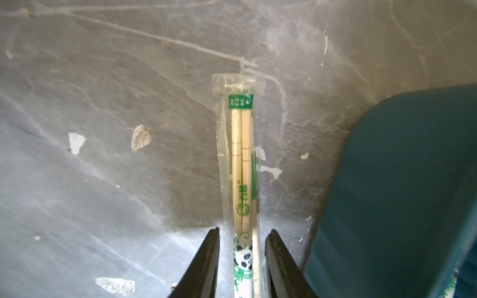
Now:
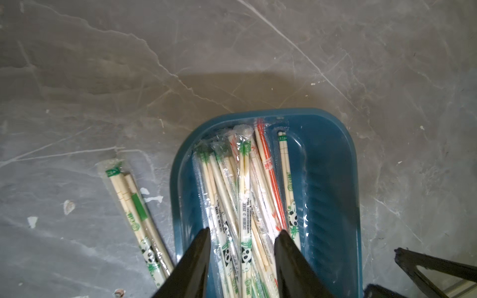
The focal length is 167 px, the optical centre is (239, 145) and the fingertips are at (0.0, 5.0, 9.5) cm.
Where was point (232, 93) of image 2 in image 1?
[441, 37]
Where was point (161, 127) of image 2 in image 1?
[322, 52]
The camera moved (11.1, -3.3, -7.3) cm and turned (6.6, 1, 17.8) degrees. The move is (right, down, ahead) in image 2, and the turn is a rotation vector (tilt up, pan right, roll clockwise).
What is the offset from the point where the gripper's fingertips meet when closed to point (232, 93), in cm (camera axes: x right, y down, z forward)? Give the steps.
In image 1: (441, 37)
Lens distortion: small
Corrected for the turn = (441, 37) rotated by (-6.6, -1, -17.8) degrees = (383, 15)
Disparity in x = 383 - 232 = 151 px
Pixels from centre = 383 - 239 = 144 px
Depth = (focal length * move right - pixels from centre * move ahead) / disparity = (167 * 11.1 - 144 * (-7.3)) / 151 = (1853.7 - (-1051.2)) / 151 = 2904.9 / 151 = 19.2 cm
Right of the camera ≈ -0.8 cm
Down from the camera ≈ -5.6 cm
Offset = (right, down, depth) - fingertips = (-0.8, -5.6, 19.2) - (0.0, 5.0, 9.5) = (-0.8, -10.6, 9.7) cm
Between the fingers? no
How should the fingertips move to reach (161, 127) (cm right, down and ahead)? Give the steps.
In image 1: (322, 52)
Lens distortion: small
Corrected for the turn = (322, 52) rotated by (-6.6, -1, -17.8) degrees = (286, 57)
Disparity in x = 286 - 161 = 125 px
Pixels from centre = 286 - 239 = 47 px
Depth = (focal length * move right - pixels from centre * move ahead) / disparity = (167 * 11.1 - 47 * (-7.3)) / 125 = (1853.7 - (-343.1)) / 125 = 2196.8 / 125 = 17.6 cm
Right of the camera ≈ -8.2 cm
Down from the camera ≈ -1.7 cm
Offset = (right, down, depth) - fingertips = (-8.2, -1.7, 17.6) - (0.0, 5.0, 9.5) = (-8.2, -6.7, 8.1) cm
Between the fingers? no
